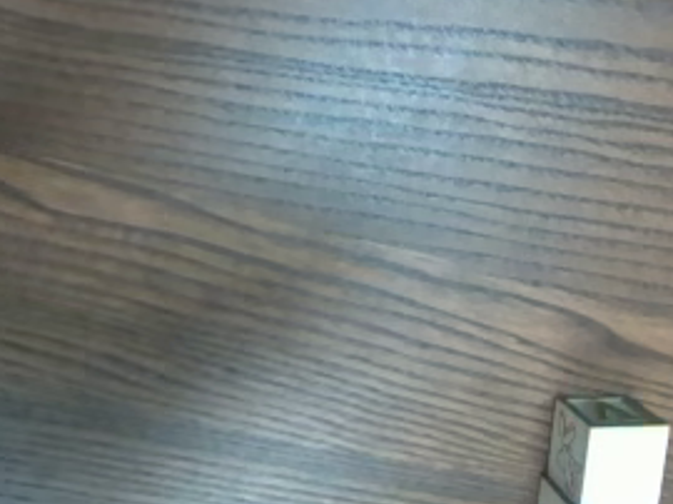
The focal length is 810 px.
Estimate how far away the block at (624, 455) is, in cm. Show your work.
Real size ≈ 4.0 cm
Edge pixels: (549, 455), (666, 455)
Apparent size = 666 - 549 = 117 px
Depth = focal length × real size / apparent size = 810 × 4.0 / 117 = 27.7 cm
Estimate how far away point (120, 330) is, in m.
0.25
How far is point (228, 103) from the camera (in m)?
0.25
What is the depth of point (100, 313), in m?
0.25
